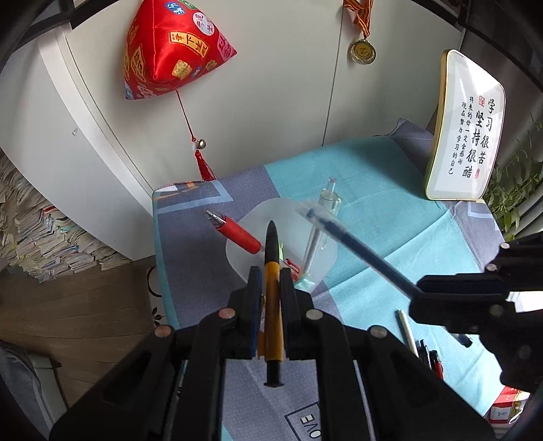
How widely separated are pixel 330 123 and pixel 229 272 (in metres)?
0.499

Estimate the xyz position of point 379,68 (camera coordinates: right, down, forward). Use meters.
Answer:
(0.281, -0.401, 0.380)

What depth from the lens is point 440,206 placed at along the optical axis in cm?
25.7

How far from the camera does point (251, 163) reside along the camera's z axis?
57.4 cm

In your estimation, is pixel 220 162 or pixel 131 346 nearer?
pixel 220 162

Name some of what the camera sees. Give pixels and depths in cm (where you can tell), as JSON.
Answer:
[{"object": "red pen", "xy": [238, 232], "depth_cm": 13.6}, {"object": "medal", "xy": [362, 53], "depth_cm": 32.4}, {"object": "red ornament", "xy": [170, 51]}, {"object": "clear pen", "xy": [324, 217]}, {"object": "framed calligraphy board", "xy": [465, 132]}, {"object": "translucent plastic cup", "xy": [321, 263]}]

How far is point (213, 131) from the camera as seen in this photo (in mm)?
436

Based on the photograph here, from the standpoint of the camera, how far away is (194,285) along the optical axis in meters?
0.215

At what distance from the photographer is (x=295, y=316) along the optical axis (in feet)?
0.252

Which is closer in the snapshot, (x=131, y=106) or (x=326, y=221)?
(x=326, y=221)

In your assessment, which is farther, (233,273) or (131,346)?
(131,346)

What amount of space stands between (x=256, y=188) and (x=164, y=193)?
14.7 cm

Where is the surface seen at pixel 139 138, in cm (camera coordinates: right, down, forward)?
(-29.7, -18.5, 36.6)

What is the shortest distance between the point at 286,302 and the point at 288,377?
0.150 meters

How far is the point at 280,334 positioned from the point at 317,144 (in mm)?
593

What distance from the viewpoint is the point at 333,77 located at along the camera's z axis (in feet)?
1.284

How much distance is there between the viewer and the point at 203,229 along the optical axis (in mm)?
248

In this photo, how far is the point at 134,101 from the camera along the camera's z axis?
0.289m
